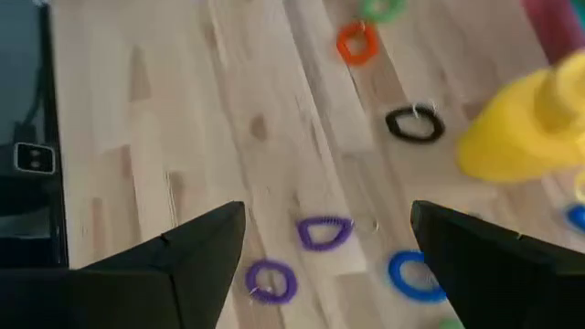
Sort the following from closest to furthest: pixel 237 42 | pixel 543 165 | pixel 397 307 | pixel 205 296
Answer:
pixel 205 296, pixel 543 165, pixel 397 307, pixel 237 42

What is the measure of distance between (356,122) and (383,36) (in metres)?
0.103

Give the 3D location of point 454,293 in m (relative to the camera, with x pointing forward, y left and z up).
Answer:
(0.085, -0.045, -0.036)

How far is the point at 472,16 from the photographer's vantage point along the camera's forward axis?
31.6 centimetres

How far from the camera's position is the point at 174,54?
39.2cm

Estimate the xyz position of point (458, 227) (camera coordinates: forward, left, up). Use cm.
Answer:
(8.2, -4.4, -1.7)

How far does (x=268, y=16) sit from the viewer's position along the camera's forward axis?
373mm

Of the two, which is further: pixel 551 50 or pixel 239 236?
pixel 551 50

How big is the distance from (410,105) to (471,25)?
10.7 centimetres

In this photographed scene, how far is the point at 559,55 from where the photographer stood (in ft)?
0.912

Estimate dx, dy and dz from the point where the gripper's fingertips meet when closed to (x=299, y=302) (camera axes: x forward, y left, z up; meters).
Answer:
(0.181, 0.006, -0.113)

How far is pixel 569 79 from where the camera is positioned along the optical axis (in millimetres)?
141

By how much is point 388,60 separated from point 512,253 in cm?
29.9

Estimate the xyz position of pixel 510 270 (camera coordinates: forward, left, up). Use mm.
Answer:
(65, -47, -23)

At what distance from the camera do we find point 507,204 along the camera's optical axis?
27.1 cm

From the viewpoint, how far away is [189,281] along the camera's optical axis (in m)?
0.068

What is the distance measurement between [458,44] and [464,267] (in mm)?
305

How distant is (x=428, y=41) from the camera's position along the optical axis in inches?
12.68

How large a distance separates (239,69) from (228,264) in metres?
0.313

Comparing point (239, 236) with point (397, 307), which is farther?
point (397, 307)

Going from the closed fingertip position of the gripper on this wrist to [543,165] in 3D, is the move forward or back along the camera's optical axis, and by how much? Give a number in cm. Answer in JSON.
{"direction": "forward", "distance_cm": 7.2}

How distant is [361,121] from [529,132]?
0.550 ft

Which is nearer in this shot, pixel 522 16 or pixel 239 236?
pixel 239 236

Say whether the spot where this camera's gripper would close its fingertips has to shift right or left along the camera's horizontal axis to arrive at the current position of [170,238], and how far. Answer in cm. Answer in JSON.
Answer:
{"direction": "left", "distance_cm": 4.1}

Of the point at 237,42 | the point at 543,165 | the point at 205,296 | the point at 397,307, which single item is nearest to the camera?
the point at 205,296

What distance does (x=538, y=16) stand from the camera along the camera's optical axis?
0.296 meters

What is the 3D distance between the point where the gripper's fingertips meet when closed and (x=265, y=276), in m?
0.213
